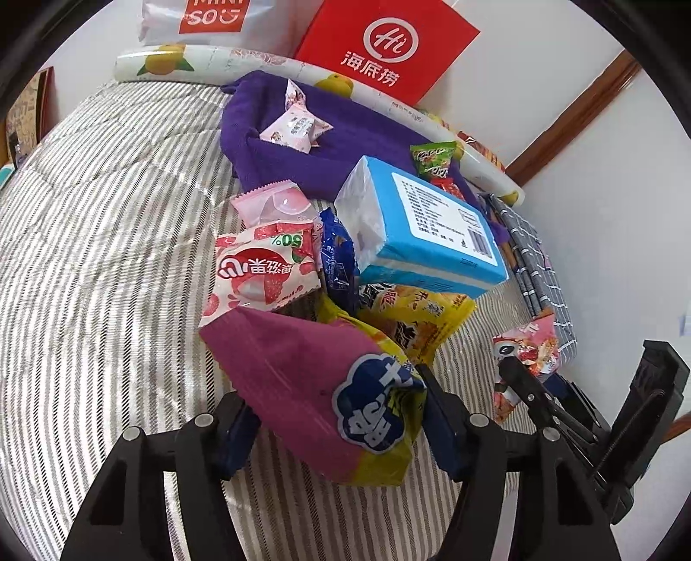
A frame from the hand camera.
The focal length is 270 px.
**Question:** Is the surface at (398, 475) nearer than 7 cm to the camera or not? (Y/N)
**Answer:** N

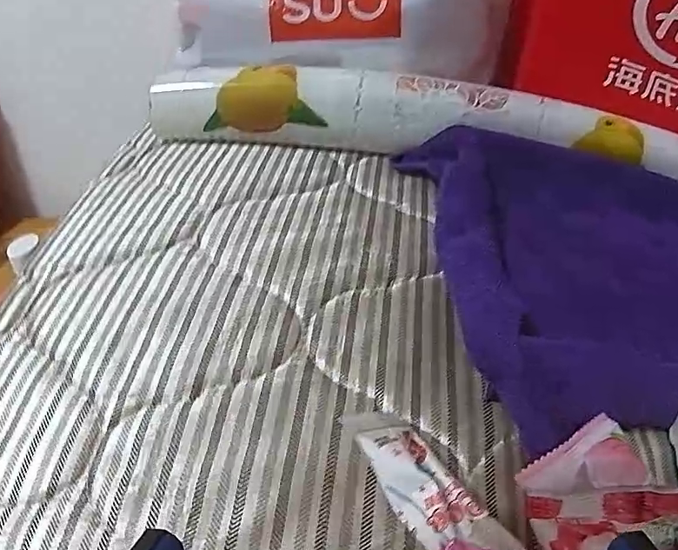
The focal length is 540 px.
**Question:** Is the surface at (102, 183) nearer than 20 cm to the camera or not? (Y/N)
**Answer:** N

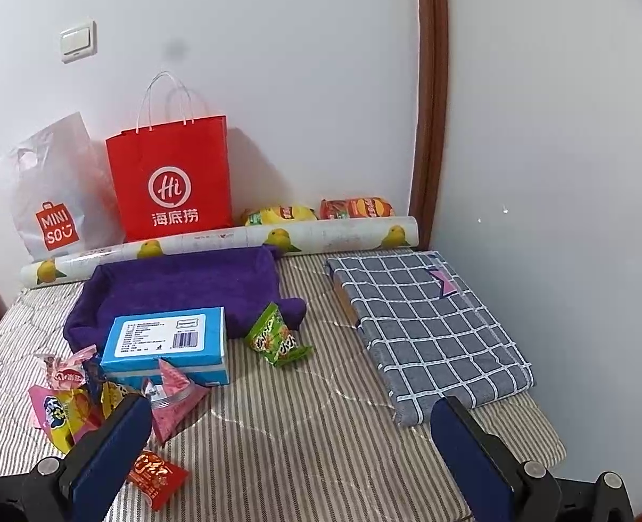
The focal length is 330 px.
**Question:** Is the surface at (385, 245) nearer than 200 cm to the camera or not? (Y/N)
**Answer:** Y

